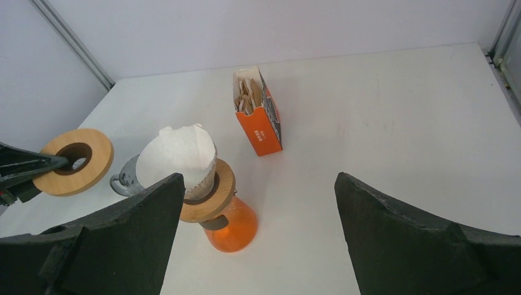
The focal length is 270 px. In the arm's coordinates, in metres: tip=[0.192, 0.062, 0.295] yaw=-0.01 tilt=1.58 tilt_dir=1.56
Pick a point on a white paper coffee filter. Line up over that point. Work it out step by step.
White paper coffee filter: pixel (179, 152)
Spot straight below the gripper: (313, 288)
Offset right in the picture ≈ -0.133 m
Offset up in the picture ≈ 0.126 m
Picture right, in the arm's axes = (cos(yaw), sin(yaw)) = (cos(-0.01), sin(-0.01)) = (1.000, -0.010)
Picture up, in the arm's axes = (-sin(yaw), cos(yaw)) = (0.010, 1.000)
Move = offset right × picture right + offset up × picture up = -0.133 × (1.000, -0.010) + 0.126 × (0.010, 1.000) = (-0.132, 0.127) m
Target = tip + move = (0.192, 0.062) + (-0.132, 0.127) = (0.060, 0.189) m
Distance to move = √((-0.132)² + 0.127²) = 0.183 m
Lined up already (within 0.02 m)? 0.183 ≥ 0.02, so no
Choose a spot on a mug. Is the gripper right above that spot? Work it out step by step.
Mug: pixel (129, 187)
Spot straight below the gripper: (313, 288)
Offset right in the picture ≈ -0.306 m
Offset up in the picture ≈ 0.168 m
Picture right, in the arm's axes = (cos(yaw), sin(yaw)) = (cos(-0.01), sin(-0.01)) = (1.000, -0.010)
Picture up, in the arm's axes = (-sin(yaw), cos(yaw)) = (0.010, 1.000)
Move = offset right × picture right + offset up × picture up = -0.306 × (1.000, -0.010) + 0.168 × (0.010, 1.000) = (-0.304, 0.171) m
Target = tip + move = (0.192, 0.062) + (-0.304, 0.171) = (-0.112, 0.233) m
Distance to move = √((-0.304)² + 0.171²) = 0.349 m
Lined up (within 0.02 m)? 0.349 ≥ 0.02, so no
